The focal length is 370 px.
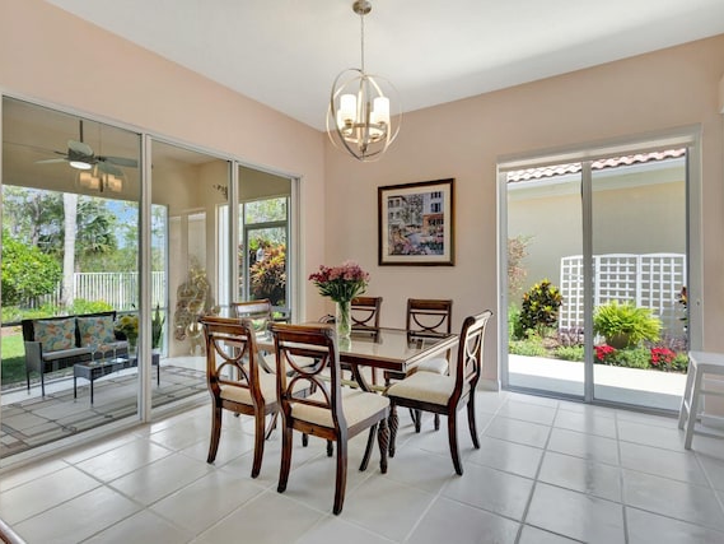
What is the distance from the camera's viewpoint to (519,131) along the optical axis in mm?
3559

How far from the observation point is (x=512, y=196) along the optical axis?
3.80m

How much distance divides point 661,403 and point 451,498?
245cm

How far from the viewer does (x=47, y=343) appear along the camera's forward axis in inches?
106

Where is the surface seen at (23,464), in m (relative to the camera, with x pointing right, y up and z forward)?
(-2.15, -1.23, 2.47)

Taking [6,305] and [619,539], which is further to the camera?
[6,305]

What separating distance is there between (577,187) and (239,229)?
3412 millimetres

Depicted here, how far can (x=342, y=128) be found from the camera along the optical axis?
8.27 feet

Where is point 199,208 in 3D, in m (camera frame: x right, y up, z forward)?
(-1.56, 0.61, 3.64)

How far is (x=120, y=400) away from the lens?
10.2 ft

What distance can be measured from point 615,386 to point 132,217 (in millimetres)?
4483

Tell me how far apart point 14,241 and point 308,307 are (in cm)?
276

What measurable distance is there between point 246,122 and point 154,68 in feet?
3.10

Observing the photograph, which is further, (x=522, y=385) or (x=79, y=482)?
(x=522, y=385)

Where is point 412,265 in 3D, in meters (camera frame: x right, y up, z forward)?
(0.59, 0.07, 4.19)

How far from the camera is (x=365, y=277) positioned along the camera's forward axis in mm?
2779

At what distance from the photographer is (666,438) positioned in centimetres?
262

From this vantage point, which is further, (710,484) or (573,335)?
(573,335)

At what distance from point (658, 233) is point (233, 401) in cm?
368

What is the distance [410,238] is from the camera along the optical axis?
420 cm

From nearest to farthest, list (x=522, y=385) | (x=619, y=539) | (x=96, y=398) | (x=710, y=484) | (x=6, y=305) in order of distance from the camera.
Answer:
(x=619, y=539) → (x=710, y=484) → (x=6, y=305) → (x=96, y=398) → (x=522, y=385)

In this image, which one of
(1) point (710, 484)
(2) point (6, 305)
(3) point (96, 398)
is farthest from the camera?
(3) point (96, 398)

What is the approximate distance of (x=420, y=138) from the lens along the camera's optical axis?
413 centimetres
